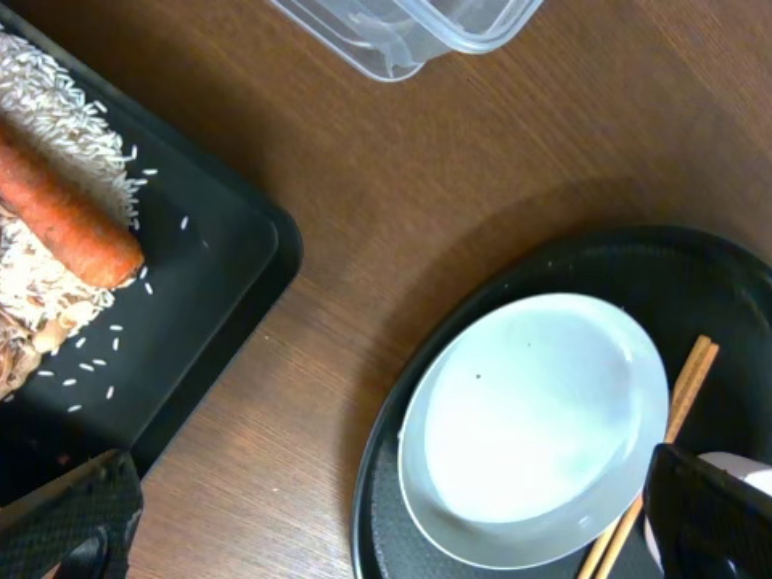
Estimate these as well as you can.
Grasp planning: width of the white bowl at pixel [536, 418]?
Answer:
Probably around 19.0 cm.
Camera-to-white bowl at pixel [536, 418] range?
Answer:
It's roughly 34.3 cm from the lens.
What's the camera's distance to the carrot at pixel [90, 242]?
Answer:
About 22.7 cm from the camera.
